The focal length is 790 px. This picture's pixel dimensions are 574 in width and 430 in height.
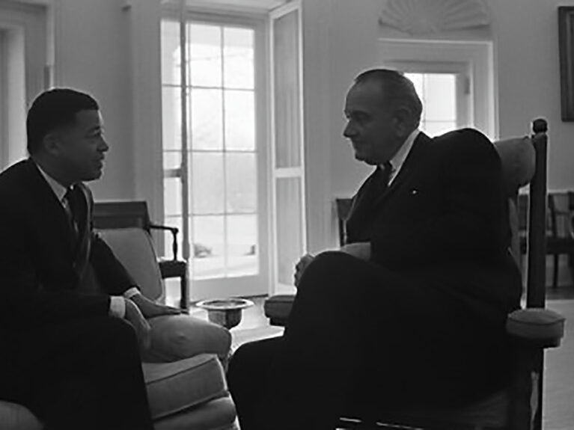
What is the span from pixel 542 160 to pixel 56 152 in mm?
1269

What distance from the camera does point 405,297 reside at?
1.68 metres

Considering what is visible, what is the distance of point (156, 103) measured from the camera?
18.3 ft

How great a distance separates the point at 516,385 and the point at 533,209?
50 centimetres

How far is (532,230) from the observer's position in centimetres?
203

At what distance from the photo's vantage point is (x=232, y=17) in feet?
21.1

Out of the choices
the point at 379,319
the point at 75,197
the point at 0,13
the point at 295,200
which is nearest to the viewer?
the point at 379,319

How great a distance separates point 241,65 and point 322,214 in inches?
56.2

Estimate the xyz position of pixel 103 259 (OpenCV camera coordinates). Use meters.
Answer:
(-0.54, 0.13, 2.32)

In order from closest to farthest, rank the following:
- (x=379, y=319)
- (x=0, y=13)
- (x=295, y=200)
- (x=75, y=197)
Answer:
(x=379, y=319) < (x=75, y=197) < (x=0, y=13) < (x=295, y=200)

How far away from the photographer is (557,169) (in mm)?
7146

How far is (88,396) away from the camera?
1782mm

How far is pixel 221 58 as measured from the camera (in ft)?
21.2

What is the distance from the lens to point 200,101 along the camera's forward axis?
20.8 feet

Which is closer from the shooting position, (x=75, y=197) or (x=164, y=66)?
(x=75, y=197)

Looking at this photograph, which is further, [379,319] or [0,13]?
[0,13]

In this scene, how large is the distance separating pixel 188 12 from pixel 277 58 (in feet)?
2.68

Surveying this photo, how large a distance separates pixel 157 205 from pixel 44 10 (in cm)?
152

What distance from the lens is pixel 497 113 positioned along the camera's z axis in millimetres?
6989

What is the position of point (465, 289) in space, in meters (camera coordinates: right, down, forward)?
(0.40, 0.17, 1.78)

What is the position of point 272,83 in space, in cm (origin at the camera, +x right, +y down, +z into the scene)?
(-13, -111, 660)

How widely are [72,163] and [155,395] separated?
643mm

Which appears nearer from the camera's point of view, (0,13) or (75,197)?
(75,197)
